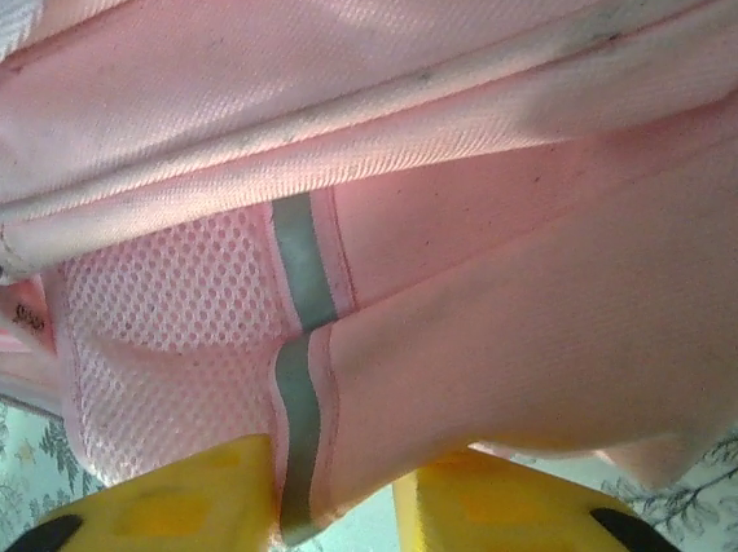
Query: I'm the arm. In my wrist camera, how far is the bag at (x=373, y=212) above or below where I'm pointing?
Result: up by 3.8 centimetres
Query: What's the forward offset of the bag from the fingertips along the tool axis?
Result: 3.0 centimetres
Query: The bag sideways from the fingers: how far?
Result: right by 0.9 centimetres
